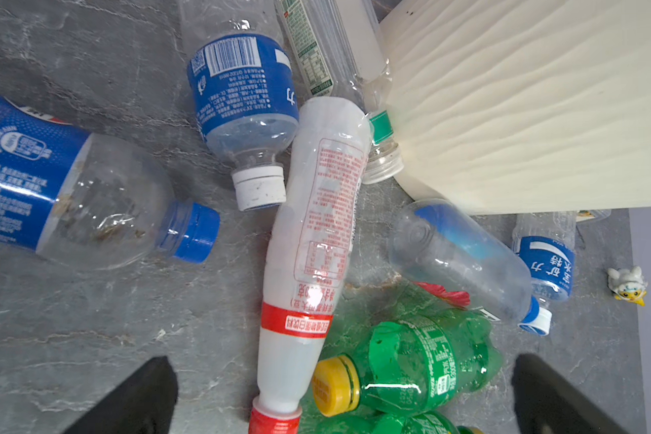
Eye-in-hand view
Suppose the green bottle at x=429, y=357 is moved to where the white cap at x=261, y=190 now sits. Which way does it go in the image, right or left?
Answer:
left
If this photo were rotated a quarter turn clockwise, which part would the green bottle at x=429, y=357 end up in, top or bottom?
Answer:
bottom
With pixel rows counted downward from the top edge, which has the smaller row number, the green bottle at x=429, y=357 or the white cap at x=261, y=190?
Answer:
the white cap
